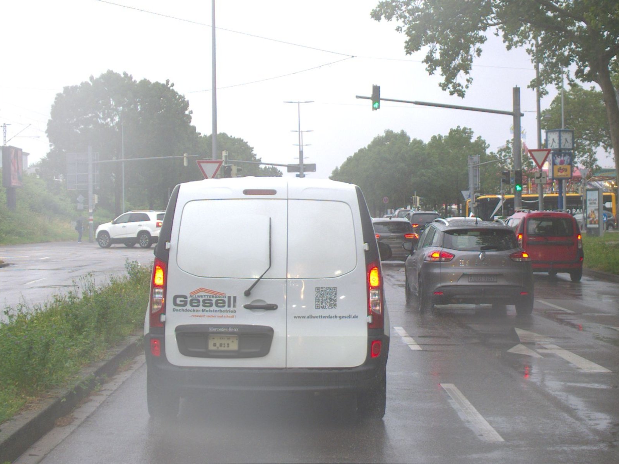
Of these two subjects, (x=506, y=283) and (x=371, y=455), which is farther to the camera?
(x=506, y=283)

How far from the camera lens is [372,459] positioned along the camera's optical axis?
28.0 feet

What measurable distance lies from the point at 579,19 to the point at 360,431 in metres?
33.2

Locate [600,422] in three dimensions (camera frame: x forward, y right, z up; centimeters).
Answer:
(3346, 734, -477)

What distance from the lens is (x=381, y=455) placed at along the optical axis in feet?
28.3

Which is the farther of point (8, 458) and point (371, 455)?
point (371, 455)

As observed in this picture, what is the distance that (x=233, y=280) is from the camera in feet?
29.1

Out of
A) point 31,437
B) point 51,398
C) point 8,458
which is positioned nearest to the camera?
point 8,458

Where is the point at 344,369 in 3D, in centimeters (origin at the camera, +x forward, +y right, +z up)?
(886, 23, -91)

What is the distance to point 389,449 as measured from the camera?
8768 mm

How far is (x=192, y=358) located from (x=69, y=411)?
1.38 m

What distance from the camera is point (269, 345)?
8.87 meters

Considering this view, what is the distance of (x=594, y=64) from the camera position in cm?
3713

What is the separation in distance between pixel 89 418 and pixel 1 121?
3072 millimetres

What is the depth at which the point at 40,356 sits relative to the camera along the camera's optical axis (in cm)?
969

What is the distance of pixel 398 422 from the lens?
8.95m

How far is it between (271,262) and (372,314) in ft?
2.52

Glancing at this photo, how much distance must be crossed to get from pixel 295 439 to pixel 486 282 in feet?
35.4

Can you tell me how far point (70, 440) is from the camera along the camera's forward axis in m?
9.02

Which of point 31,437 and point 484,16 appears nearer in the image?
point 31,437

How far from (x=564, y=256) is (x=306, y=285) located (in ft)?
72.0

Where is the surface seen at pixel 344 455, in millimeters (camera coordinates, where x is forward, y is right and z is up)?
(8583, 224, -1435)

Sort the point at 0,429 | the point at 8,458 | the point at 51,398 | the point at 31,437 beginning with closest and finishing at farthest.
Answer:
the point at 0,429 < the point at 8,458 < the point at 31,437 < the point at 51,398
